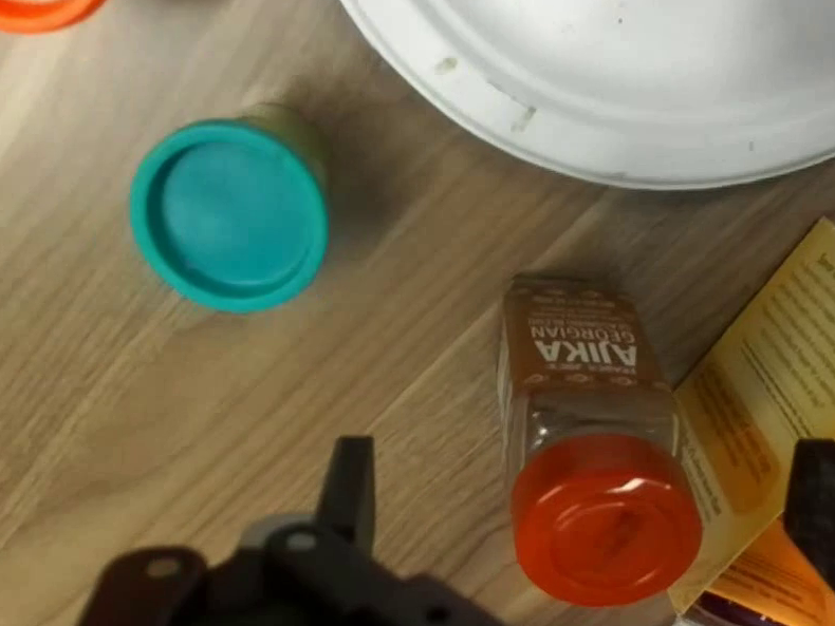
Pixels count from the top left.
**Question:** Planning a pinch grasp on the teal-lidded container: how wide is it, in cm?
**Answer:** About 5.1 cm

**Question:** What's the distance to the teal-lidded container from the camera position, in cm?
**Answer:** About 20.2 cm

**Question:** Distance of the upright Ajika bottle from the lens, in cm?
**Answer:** About 22.0 cm

